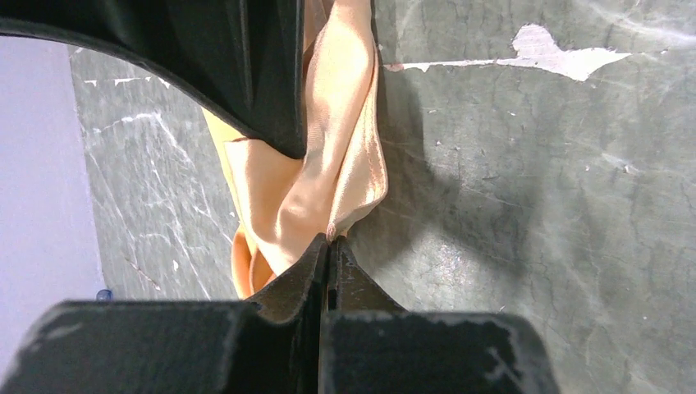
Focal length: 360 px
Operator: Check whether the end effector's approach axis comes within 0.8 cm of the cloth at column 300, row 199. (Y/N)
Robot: N
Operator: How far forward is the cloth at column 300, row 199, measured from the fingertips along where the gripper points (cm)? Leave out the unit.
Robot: 2.9
